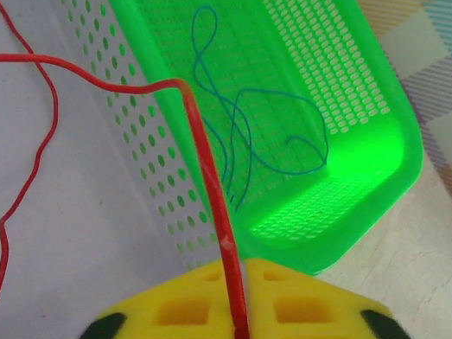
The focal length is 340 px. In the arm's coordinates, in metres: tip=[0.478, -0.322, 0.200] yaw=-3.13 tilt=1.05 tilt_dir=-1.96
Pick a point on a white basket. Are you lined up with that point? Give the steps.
White basket: at (94, 239)
Going straight down, the gripper lands at: (94, 302)
Error right in the picture ≈ -0.007 m
Error up in the picture ≈ 0.038 m
Picture right, in the arm's axes = (cos(yaw), sin(yaw)) = (cos(-3.13), sin(-3.13)) = (-1.000, -0.012)
Picture up, in the arm's axes = (-sin(yaw), cos(yaw)) = (0.012, -1.000)
Move = error right × picture right + error up × picture up = -0.007 × (-1.000, -0.012) + 0.038 × (0.012, -1.000) = (0.007, -0.038) m
New position = tip + move = (0.478, -0.322) + (0.007, -0.038) = (0.485, -0.360) m
Length of the move = √(0.007² + (-0.038)²) = 0.039 m
Lined up (within 0.02 m)? 0.039 ≥ 0.02, so no
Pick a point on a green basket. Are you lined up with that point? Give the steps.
Green basket: at (294, 34)
Going straight down, the gripper lands at: (94, 302)
Error right in the picture ≈ 0.161 m
Error up in the picture ≈ 0.284 m
Picture right, in the arm's axes = (cos(yaw), sin(yaw)) = (cos(-3.13), sin(-3.13)) = (-1.000, -0.012)
Picture up, in the arm's axes = (-sin(yaw), cos(yaw)) = (0.012, -1.000)
Move = error right × picture right + error up × picture up = 0.161 × (-1.000, -0.012) + 0.284 × (0.012, -1.000) = (-0.158, -0.286) m
New position = tip + move = (0.478, -0.322) + (-0.158, -0.286) = (0.320, -0.608) m
Length of the move = √((-0.158)² + (-0.286)²) = 0.327 m
Lined up (within 0.02 m)? 0.327 ≥ 0.02, so no
